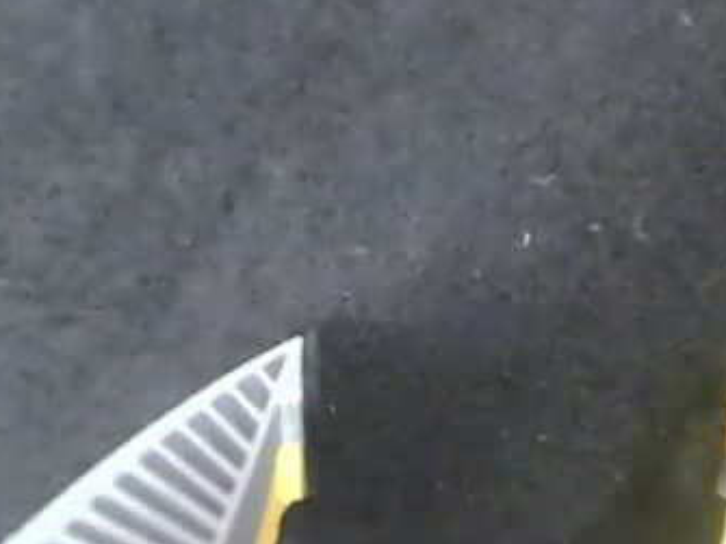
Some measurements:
Question: What's the camera depth reading for the spot at pixel <594, 356> in m? Tell me briefly.
Answer: Its depth is about 0.127 m.

Question: Please report the distance between the lens and the spot at pixel <354, 72>. Answer in m. Tell me briefly.
Answer: 0.117 m.

Question: From where this photo was taken, how far away is the spot at pixel <521, 107> in m? Tell me briefly.
Answer: That's 0.119 m.

Question: More than 0.19 m between the camera and the spot at pixel <473, 311>? Answer yes or no.
Answer: No.

Question: What is the direct line distance between the spot at pixel <521, 107> and the spot at pixel <354, 72> in m? Tell me briefly.
Answer: About 0.021 m, straight-line.

Question: Please tell me the depth of the spot at pixel <555, 380> as seen from the camera. Answer in m. Tell me briefly.
Answer: Somewhere near 0.128 m.

